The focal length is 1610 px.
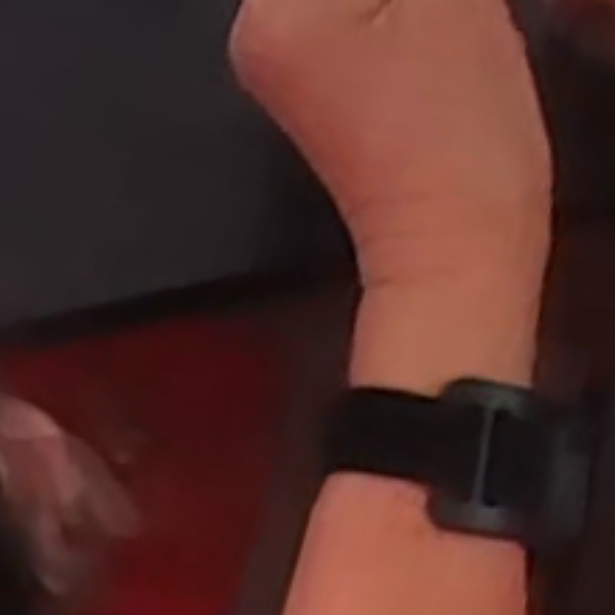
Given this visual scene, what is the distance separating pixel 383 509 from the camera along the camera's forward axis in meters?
0.371

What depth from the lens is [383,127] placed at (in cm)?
38.4

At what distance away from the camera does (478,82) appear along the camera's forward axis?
0.390 m

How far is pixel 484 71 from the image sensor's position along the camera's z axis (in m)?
0.392

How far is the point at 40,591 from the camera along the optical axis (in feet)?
2.376

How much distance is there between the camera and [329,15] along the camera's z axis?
0.391 meters

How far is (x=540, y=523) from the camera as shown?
0.417 metres

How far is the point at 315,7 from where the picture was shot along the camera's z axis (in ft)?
1.285

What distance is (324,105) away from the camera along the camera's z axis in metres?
0.390
